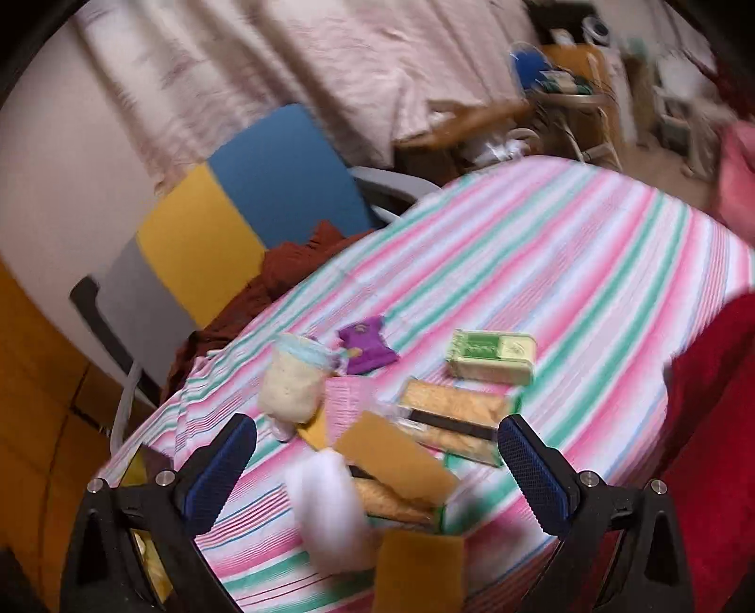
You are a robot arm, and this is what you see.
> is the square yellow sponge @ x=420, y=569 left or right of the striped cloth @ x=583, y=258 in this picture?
Left
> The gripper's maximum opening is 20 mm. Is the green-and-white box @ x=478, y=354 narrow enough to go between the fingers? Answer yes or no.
No
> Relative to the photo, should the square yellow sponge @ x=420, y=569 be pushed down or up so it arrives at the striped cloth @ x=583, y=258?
Up
